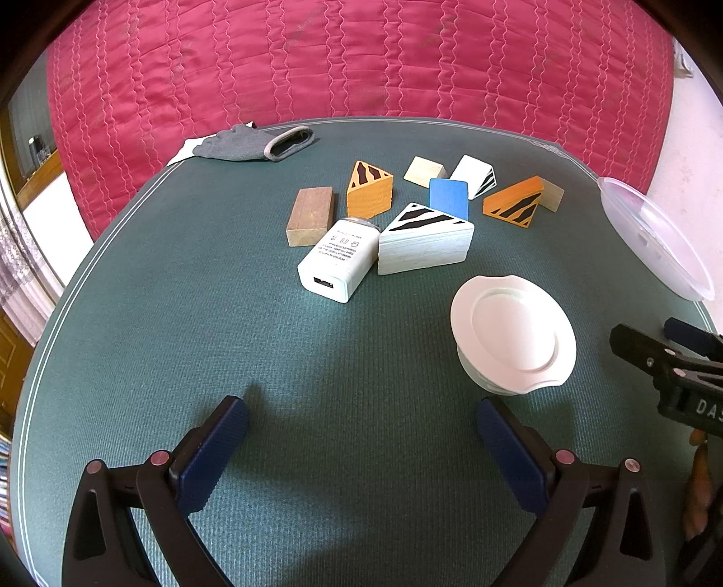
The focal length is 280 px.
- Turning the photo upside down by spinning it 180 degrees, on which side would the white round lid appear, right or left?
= left
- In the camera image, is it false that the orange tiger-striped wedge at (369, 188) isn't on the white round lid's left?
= yes
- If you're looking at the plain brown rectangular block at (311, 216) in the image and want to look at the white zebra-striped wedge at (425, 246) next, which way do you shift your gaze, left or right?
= right
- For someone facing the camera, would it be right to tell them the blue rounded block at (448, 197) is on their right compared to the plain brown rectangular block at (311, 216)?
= no
